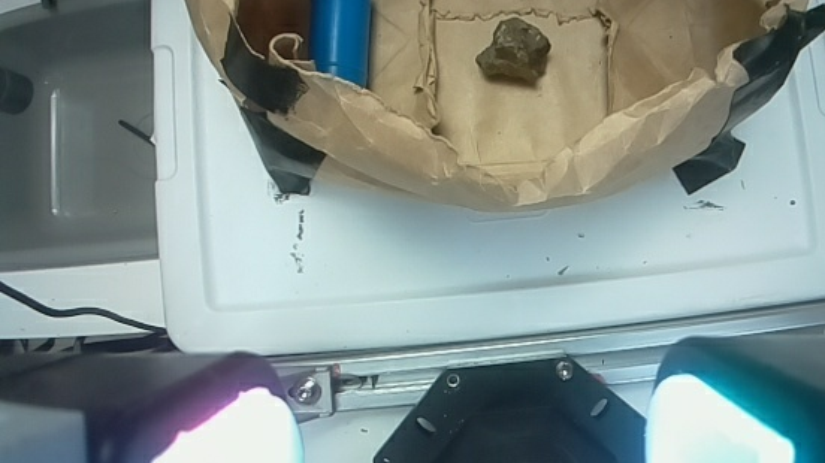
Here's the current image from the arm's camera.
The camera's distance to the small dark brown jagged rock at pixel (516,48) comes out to 26.8 centimeters.
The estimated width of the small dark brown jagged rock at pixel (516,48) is 3.6 centimeters.
